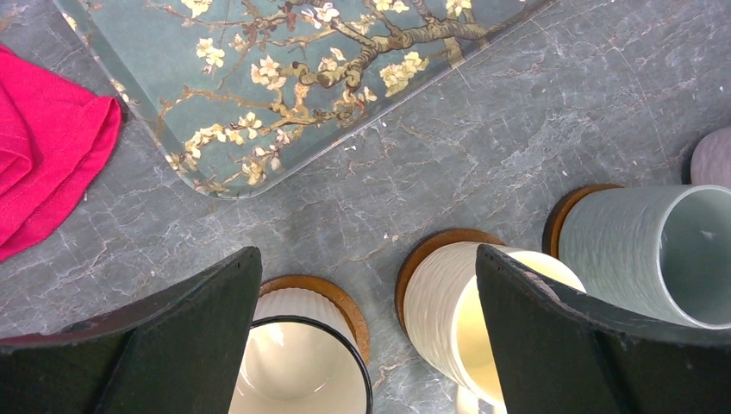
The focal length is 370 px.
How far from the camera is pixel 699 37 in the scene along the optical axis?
354 mm

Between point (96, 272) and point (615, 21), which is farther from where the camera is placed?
point (615, 21)

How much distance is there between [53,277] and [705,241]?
465 mm

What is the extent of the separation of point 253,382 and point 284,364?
24 millimetres

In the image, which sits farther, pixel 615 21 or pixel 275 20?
pixel 615 21

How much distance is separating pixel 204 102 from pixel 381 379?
251mm

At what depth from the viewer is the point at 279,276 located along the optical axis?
280mm

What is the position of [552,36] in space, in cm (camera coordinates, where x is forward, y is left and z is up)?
(32.9, -16.1, 15.2)

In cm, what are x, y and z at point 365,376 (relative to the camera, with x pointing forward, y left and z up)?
(18.7, 0.3, -8.4)

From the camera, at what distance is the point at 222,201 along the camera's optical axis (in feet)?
0.914

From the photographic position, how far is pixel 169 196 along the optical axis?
0.273 meters

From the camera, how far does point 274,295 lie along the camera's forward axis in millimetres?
245

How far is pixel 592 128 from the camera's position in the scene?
13.04 inches

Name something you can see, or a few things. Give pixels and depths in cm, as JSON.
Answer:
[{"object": "white cup", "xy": [297, 363], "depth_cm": 26.9}, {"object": "cream cup", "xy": [448, 302], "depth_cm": 21.4}]

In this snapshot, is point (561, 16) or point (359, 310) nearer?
point (359, 310)

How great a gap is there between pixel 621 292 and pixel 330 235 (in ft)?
0.686

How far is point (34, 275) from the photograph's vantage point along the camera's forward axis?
256 mm

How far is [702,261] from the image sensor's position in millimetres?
269
